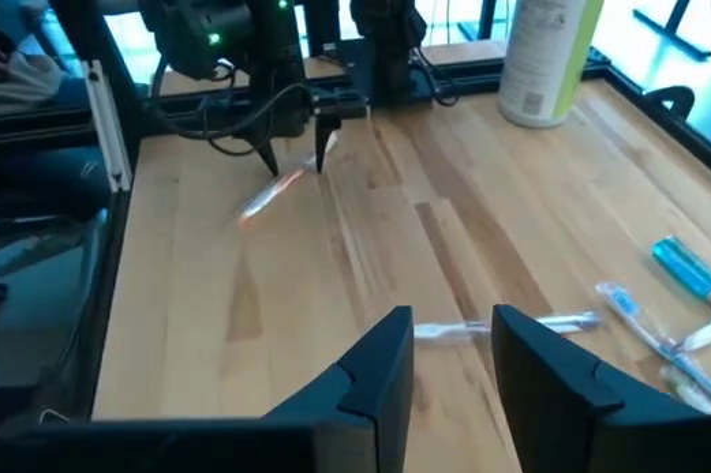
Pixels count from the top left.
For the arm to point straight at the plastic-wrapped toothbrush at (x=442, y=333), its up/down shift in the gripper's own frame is 0.162m down.
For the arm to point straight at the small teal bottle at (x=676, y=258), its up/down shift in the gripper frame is 0.119m down.
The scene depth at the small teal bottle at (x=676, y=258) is 0.460m.
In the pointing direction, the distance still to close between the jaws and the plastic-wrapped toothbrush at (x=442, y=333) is 0.254m.
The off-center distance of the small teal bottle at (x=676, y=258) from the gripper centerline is 0.260m to the right.
